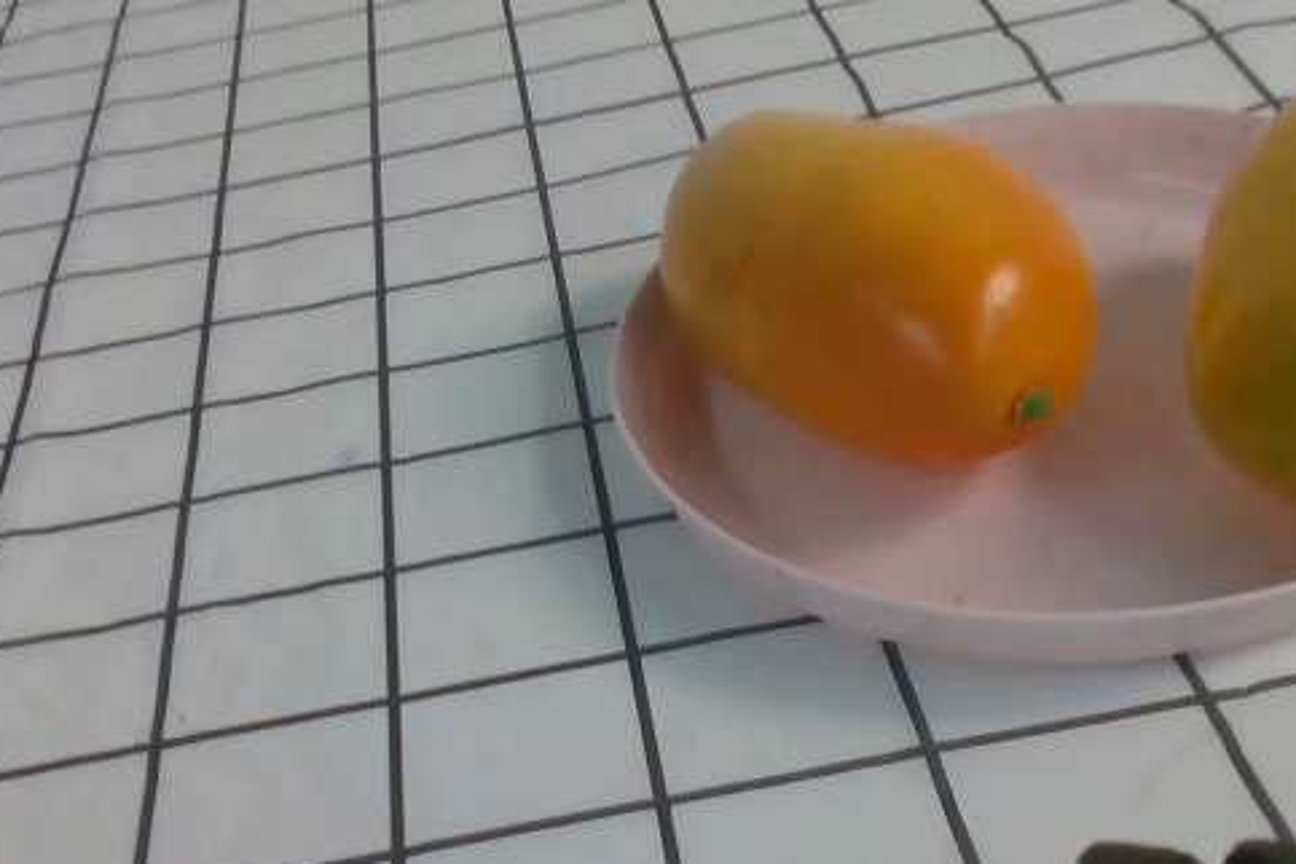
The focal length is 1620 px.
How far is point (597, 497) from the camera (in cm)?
34.6
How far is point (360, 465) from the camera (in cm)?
36.9
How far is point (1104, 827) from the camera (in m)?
0.260
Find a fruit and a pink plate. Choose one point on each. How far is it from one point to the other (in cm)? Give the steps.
Fruit: pixel (870, 272), depth ≈ 29.7 cm
Pink plate: pixel (1104, 546), depth ≈ 30.5 cm
Gap across the image ≈ 6.7 cm
Depth gap = 30.5 - 29.7 = 0.8 cm
Total distance = √(gap across the image² + depth gap²) = √(6.7² + 0.8²) = 6.7 cm
